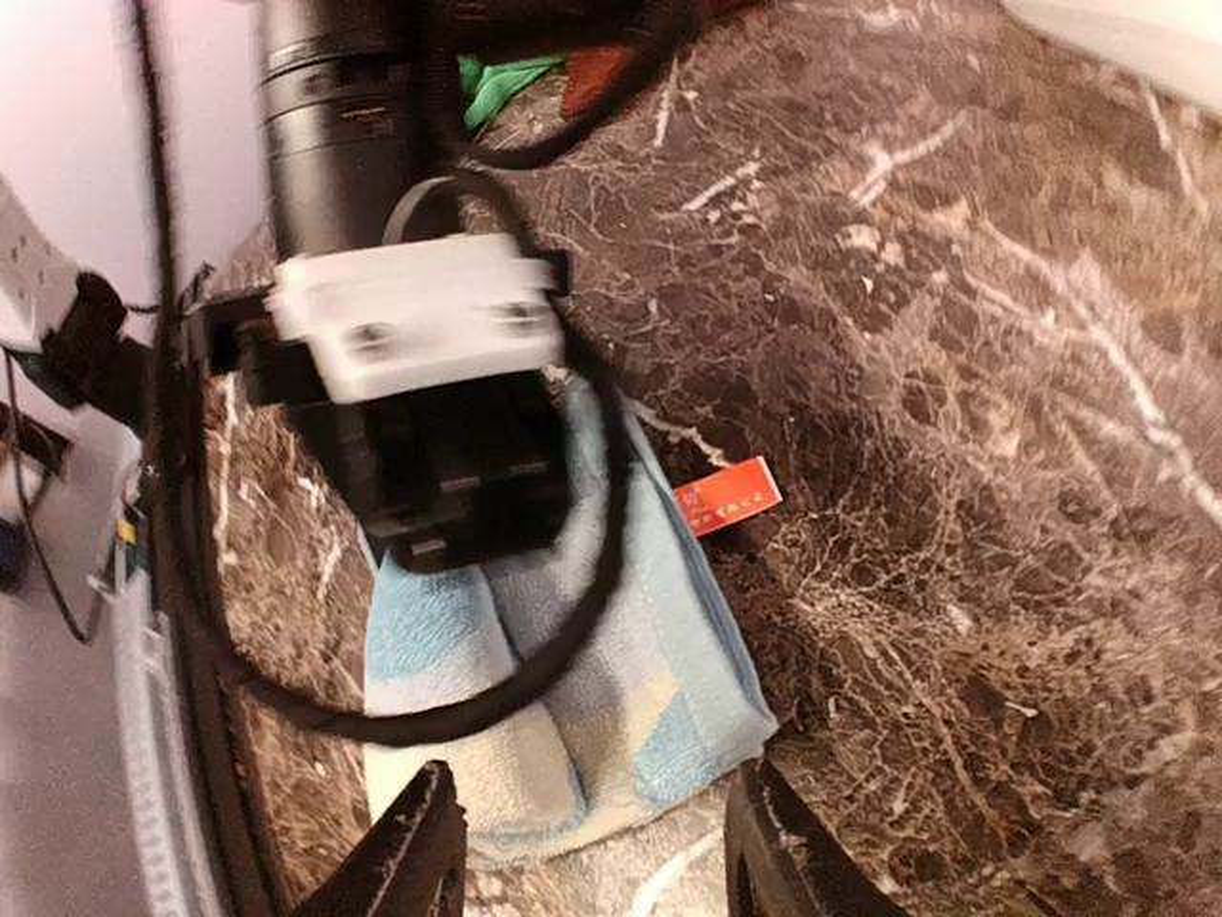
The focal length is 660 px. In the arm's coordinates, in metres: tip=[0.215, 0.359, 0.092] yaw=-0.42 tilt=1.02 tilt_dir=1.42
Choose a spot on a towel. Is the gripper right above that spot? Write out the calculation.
Towel: at (659, 707)
Where the gripper would land: (695, 793)
Error right in the picture ≈ -0.008 m
Error up in the picture ≈ 0.021 m
Picture right, in the arm's axes = (cos(yaw), sin(yaw)) = (cos(-0.42), sin(-0.42)) = (0.913, -0.408)
Picture up, in the arm's axes = (-sin(yaw), cos(yaw)) = (0.408, 0.913)
Move = error right * picture right + error up * picture up = -0.008 * (0.913, -0.408) + 0.021 * (0.408, 0.913) = (0.001, 0.022) m
Goal = tip + move = (0.215, 0.359) + (0.001, 0.022) = (0.216, 0.381) m
Distance to move = sqrt(0.001^2 + 0.022^2) = 0.022 m
Lined up (within 0.02 m)? 0.022 >= 0.02, so no
